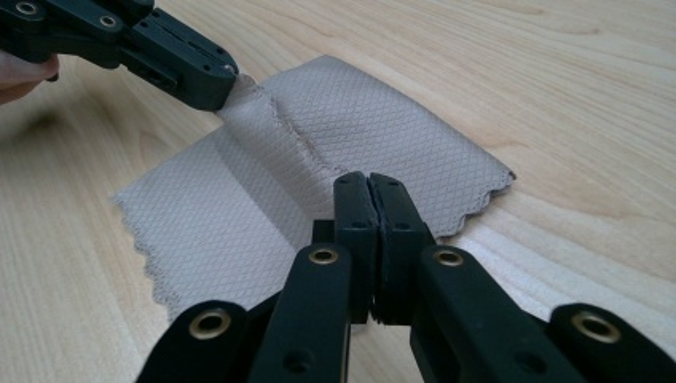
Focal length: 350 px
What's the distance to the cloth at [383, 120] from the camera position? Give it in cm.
Roughly 15.9 centimeters.
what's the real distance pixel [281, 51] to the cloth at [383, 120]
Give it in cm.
~10.3 centimeters
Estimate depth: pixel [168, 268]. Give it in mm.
Maybe 147 millimeters.
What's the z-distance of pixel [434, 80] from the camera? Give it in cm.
About 18.8 centimeters.
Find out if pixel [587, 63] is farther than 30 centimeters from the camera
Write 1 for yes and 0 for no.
0
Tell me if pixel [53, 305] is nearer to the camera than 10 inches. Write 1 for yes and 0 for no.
1
